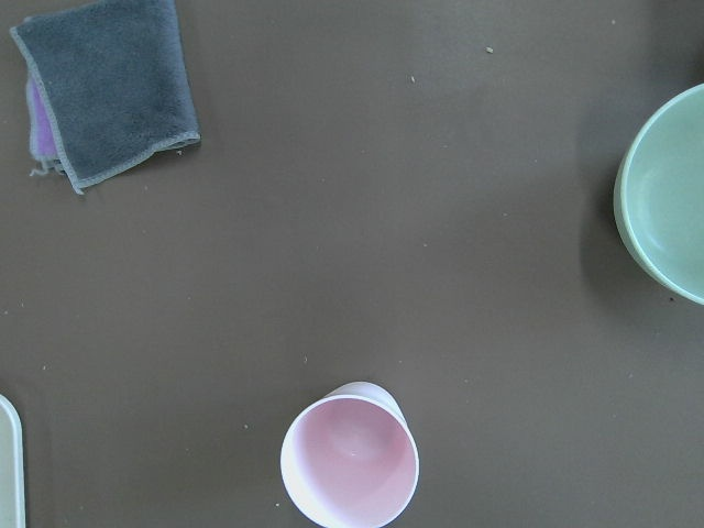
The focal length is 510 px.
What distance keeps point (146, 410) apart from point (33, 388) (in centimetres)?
9.3

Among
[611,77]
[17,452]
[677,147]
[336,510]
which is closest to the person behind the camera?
[336,510]

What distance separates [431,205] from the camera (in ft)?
1.183

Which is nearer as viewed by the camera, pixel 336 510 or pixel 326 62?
pixel 336 510

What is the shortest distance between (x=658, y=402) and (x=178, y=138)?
378mm

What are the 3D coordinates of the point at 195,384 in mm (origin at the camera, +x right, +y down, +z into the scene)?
(-117, 90, 377)

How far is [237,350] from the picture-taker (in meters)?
0.374

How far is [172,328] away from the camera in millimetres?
379

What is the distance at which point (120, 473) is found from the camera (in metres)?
0.381

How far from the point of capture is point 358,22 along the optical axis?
368mm

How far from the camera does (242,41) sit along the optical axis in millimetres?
377

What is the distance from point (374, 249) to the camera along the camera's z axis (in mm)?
364

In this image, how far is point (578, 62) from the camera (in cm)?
35.1

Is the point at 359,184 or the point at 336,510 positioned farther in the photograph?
the point at 359,184

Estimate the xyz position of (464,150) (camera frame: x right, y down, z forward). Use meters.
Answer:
(0.078, -0.079, 0.358)

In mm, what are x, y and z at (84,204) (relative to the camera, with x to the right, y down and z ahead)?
(-206, -45, 389)

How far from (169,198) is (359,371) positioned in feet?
0.624

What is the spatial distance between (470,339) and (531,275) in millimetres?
61

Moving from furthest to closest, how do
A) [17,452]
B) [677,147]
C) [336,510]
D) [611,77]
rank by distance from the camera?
[17,452], [611,77], [677,147], [336,510]

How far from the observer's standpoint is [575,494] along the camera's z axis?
346mm

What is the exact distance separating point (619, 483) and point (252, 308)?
11.07 inches

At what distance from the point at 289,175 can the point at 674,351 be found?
292 mm

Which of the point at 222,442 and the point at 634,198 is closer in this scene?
the point at 634,198
